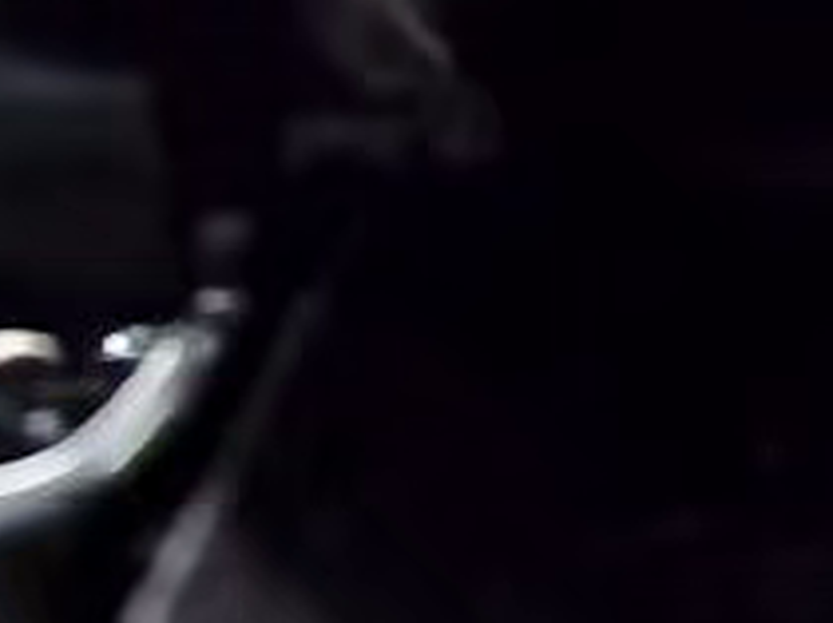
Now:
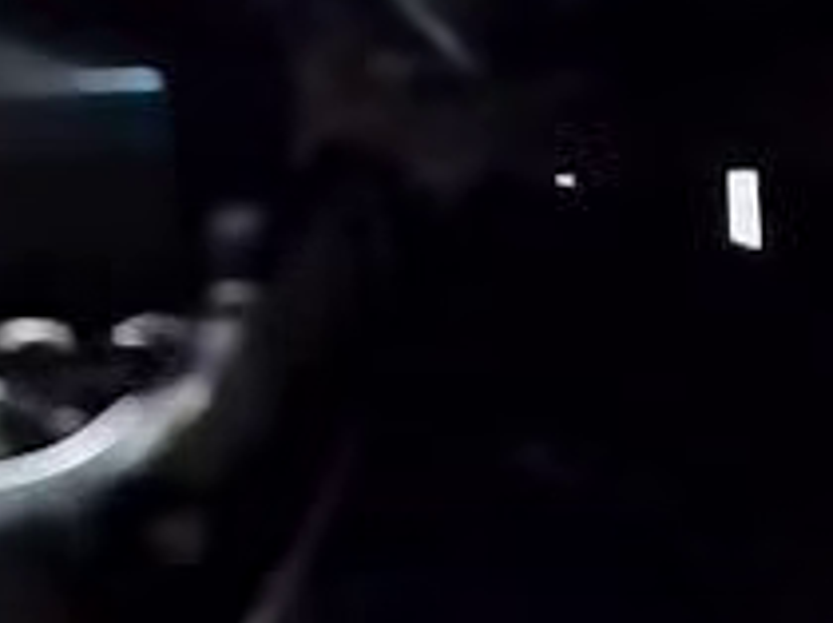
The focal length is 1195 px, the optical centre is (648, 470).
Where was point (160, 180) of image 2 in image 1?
on the gripper
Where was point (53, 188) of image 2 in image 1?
on the gripper
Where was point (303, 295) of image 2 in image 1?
on the gripper
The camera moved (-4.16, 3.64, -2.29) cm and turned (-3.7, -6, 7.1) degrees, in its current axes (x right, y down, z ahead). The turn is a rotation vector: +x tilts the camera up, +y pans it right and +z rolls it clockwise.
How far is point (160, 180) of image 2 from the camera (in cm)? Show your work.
Same point in image 1: it moves with the camera, so can't triangulate
Depth by eye: about 5.7 cm
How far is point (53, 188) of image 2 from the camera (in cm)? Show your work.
Same point in image 1: it moves with the camera, so can't triangulate
Depth by eye: about 5.7 cm
